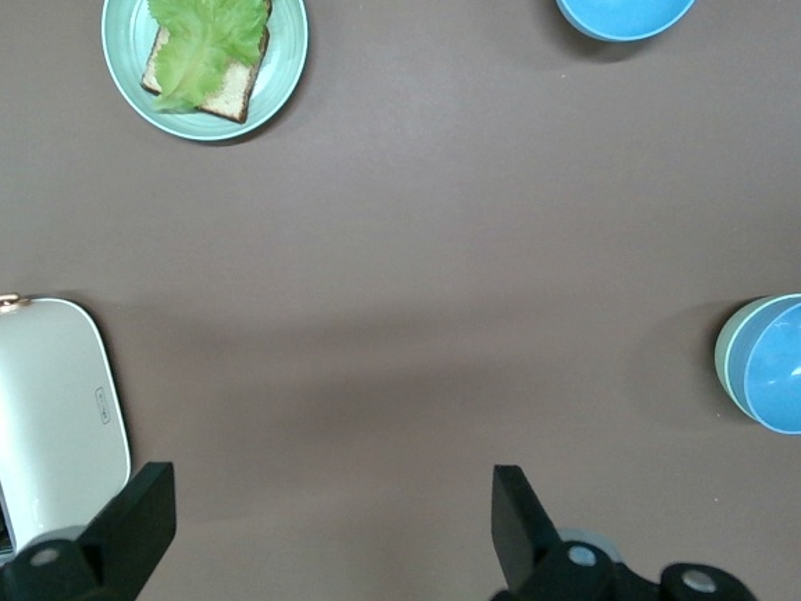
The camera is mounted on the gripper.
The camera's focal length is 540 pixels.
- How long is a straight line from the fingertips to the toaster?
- 38.7 centimeters
